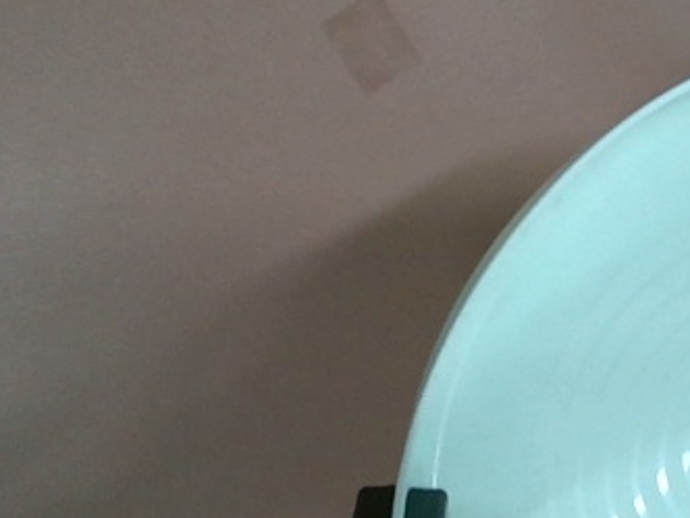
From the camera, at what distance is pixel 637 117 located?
0.141m

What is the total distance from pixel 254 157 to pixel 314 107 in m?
0.027

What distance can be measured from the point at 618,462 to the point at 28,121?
0.218 m

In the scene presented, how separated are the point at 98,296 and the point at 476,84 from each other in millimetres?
152

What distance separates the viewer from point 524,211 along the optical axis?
0.144m

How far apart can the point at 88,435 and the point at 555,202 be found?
221 mm

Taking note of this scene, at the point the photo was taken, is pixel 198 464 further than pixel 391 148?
Yes

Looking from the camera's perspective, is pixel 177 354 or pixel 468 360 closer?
pixel 468 360

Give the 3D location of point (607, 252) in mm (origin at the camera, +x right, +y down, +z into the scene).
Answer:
(50, -1, 150)

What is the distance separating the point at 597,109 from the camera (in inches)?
11.00

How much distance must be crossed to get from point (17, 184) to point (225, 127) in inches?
2.82

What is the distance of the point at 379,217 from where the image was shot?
0.946 feet

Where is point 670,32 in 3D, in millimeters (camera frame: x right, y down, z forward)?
(116, -81, 273)

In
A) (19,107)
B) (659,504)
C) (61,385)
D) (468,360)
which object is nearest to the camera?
(468,360)

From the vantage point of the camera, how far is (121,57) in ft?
0.907

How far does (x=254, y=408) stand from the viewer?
30.5cm

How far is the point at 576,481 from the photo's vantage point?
16.2 cm

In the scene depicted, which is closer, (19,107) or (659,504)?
(659,504)

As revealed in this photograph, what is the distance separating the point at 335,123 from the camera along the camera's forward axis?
28.1 centimetres

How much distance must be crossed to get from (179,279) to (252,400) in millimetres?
52

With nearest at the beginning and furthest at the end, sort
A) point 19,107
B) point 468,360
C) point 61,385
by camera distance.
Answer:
point 468,360, point 19,107, point 61,385

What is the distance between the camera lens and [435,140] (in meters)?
0.282

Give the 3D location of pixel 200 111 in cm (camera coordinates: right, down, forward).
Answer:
(-4.8, -5.0, 28.0)
